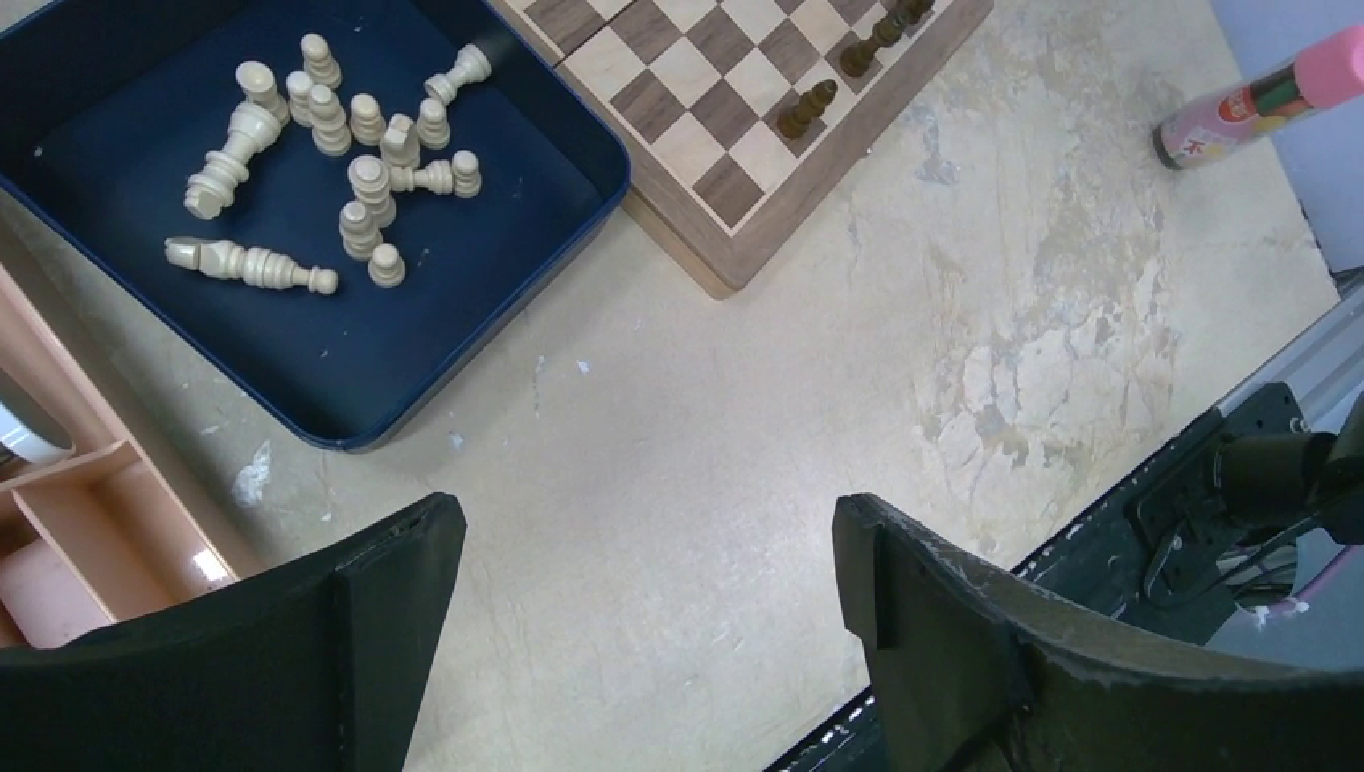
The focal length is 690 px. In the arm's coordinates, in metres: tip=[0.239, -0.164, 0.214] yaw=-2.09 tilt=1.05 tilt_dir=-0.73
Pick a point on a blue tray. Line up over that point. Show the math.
Blue tray: at (121, 95)
Where the gripper would land: (534, 514)
Gap right in the image ≈ -0.184 m
Gap up in the image ≈ 0.176 m
Image right, in the arm's axes = (cos(yaw), sin(yaw)) = (cos(-2.09), sin(-2.09)) = (-0.496, -0.868)
Image up, in the arm's axes = (-sin(yaw), cos(yaw)) = (0.868, -0.496)
Move = gap right * image right + gap up * image up = -0.184 * (-0.496, -0.868) + 0.176 * (0.868, -0.496) = (0.244, 0.072) m
Target = tip + move = (0.239, -0.164) + (0.244, 0.072) = (0.483, -0.092) m
Length of the move = sqrt(0.244^2 + 0.072^2) = 0.254 m
Lined up before the move (within 0.02 m)? 0.254 >= 0.02, so no
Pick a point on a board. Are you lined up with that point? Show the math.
Board: at (689, 71)
Where the gripper would land: (534, 514)
Gap right in the image ≈ 0.066 m
Gap up in the image ≈ 0.230 m
Image right, in the arm's axes = (cos(yaw), sin(yaw)) = (cos(-2.09), sin(-2.09)) = (-0.496, -0.868)
Image up, in the arm's axes = (-sin(yaw), cos(yaw)) = (0.868, -0.496)
Move = gap right * image right + gap up * image up = 0.066 * (-0.496, -0.868) + 0.230 * (0.868, -0.496) = (0.167, -0.171) m
Target = tip + move = (0.239, -0.164) + (0.167, -0.171) = (0.406, -0.335) m
Length of the move = sqrt(0.167^2 + (-0.171)^2) = 0.239 m
Lined up (within 0.02 m)? 0.239 >= 0.02, so no
